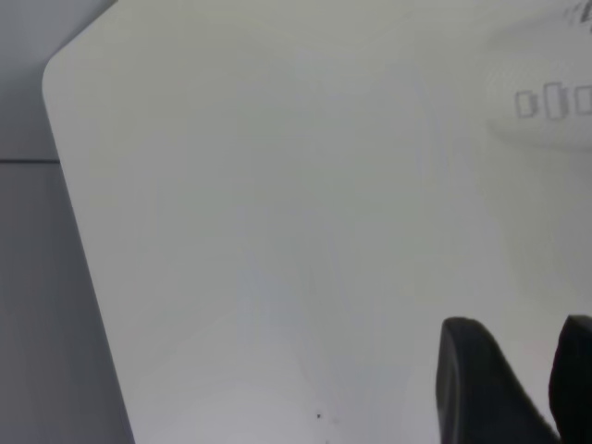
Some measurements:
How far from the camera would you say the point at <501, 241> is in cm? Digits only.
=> 34.6
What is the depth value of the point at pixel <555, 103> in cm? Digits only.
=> 32.7
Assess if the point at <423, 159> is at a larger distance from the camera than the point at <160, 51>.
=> No
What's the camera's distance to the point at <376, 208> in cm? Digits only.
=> 38.8
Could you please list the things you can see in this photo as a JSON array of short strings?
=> ["white tabletop with a rounded corner", "black gripper fingers", "pale item with small rectangular outlines, partly cut off", "small dark specks", "grey area beyond the table edge"]
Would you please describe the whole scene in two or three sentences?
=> A mostly empty white tabletop with a rounded corner fills the view, with a grey area beyond its edge on the left. A pale item marked with small rectangular outlines is partly cut off at the upper right, and two black gripper fingers reach in from the lower right. A few small dark specks lie near the bottom of the surface.
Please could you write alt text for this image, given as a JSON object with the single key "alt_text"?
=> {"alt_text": "View from above of a mostly empty white tabletop, with black gripper fingers at the lower right and a pale, partly visible item at the upper right."}
